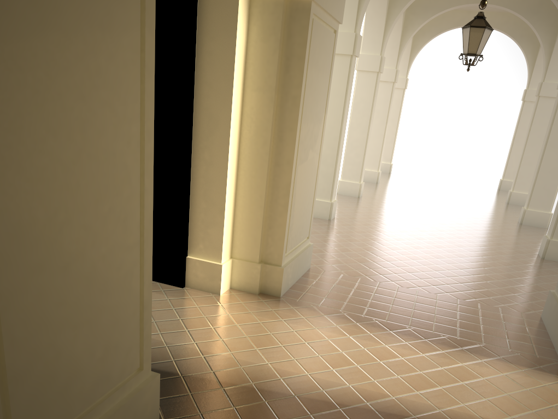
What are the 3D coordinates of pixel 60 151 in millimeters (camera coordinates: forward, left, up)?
(2436, 1075, 281)

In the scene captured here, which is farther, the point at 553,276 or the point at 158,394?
the point at 553,276

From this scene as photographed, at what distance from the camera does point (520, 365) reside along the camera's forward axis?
5.21 meters

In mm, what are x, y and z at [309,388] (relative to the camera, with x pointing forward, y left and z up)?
(4323, -290, -1673)

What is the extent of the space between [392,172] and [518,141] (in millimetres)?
5317

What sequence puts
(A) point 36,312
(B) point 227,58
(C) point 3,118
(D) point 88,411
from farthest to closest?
(B) point 227,58, (D) point 88,411, (A) point 36,312, (C) point 3,118

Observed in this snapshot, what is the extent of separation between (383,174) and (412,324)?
53.2 feet

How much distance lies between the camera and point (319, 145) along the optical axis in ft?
23.7

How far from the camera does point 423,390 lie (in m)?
4.48

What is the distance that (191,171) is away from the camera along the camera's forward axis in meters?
6.18

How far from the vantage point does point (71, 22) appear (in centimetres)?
242

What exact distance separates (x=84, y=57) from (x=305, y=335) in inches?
151

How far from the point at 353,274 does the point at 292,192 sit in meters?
2.14

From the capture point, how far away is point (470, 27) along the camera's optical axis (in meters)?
8.26

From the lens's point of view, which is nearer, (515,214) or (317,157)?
(317,157)

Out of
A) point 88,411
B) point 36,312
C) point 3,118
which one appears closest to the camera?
point 3,118

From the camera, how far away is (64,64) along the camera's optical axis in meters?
2.41

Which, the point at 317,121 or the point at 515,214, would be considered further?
the point at 515,214

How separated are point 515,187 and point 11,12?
57.9 ft

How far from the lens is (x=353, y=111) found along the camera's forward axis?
14750 mm

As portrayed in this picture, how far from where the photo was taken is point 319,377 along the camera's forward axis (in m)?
4.53

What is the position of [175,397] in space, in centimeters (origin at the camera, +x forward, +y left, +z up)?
(396, 90, -162)

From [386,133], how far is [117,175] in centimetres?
1652
